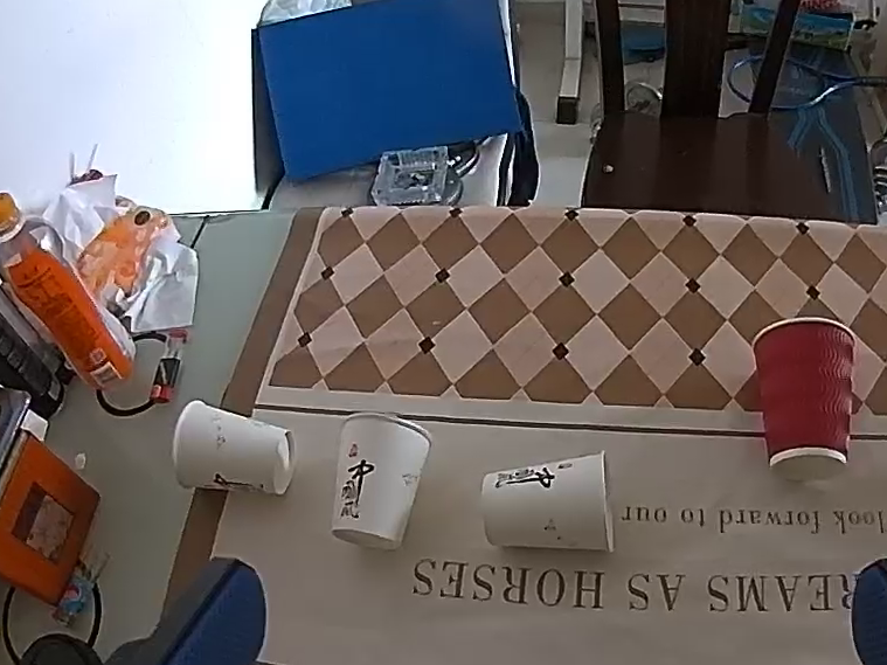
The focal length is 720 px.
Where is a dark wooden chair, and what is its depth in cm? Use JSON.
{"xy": [707, 53], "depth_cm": 126.7}
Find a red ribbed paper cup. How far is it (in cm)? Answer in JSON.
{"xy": [806, 394], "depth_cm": 53.1}
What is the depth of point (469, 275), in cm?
69.7
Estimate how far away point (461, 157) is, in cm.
125.8
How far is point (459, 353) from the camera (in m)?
0.64
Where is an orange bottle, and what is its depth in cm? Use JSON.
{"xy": [55, 289], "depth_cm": 51.6}
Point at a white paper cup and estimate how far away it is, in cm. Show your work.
Location: (549, 499)
Edges: (482, 517), (610, 501)
Size in pixels = √((610 − 482)² + (517 − 501)²) = 129 px
Actual size ≈ 9.3 cm
Distance from the camera = focal length × actual size / size in pixels = 720 × 9.3 / 129 = 51.9 cm
